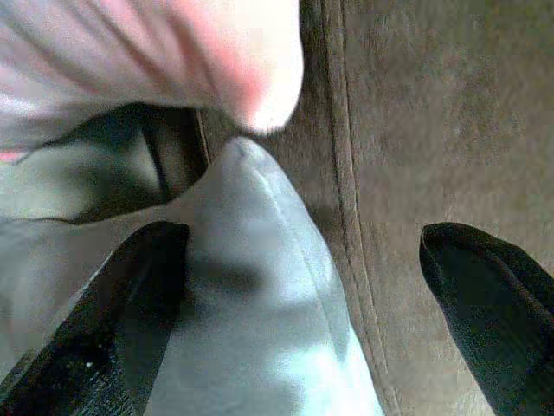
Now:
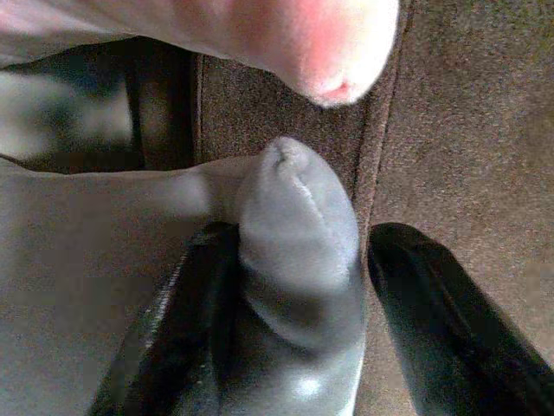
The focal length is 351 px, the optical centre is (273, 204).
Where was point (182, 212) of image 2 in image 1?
moved
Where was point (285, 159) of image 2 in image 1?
moved
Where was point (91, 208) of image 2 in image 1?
hidden
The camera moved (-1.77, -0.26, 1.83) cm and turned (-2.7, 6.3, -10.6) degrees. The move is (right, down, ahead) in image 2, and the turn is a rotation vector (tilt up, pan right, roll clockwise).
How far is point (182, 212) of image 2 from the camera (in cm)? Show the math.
Same point in image 1: it moved, so can't triangulate
Depth ≈ 10.9 cm
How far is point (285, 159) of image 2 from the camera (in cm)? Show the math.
Same point in image 1: it moved, so can't triangulate
Depth ≈ 7.9 cm
